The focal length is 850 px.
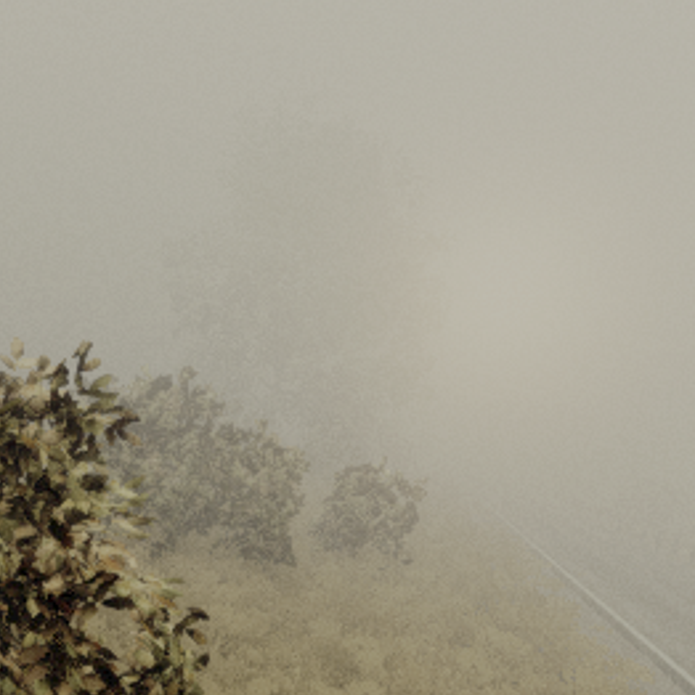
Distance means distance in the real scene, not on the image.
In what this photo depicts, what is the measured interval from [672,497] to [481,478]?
46.0ft

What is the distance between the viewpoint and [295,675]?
11010mm

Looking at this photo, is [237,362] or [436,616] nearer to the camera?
[436,616]

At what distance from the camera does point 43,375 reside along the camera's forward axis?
16.7 feet

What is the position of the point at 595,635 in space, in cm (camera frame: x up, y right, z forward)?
(-618, 504, 1929)

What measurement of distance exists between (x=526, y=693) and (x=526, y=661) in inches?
73.9

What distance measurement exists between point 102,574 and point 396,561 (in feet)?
55.5

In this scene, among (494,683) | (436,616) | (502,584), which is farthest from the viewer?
(502,584)

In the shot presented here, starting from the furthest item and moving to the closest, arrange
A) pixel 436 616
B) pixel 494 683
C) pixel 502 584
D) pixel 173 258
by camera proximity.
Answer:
1. pixel 173 258
2. pixel 502 584
3. pixel 436 616
4. pixel 494 683

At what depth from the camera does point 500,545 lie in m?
31.0

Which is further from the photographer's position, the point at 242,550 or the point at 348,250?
the point at 348,250

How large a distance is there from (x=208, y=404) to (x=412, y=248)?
34.7 metres

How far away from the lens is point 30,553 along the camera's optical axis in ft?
15.0

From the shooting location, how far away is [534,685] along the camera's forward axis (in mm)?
12467

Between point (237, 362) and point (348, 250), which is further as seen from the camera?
point (348, 250)
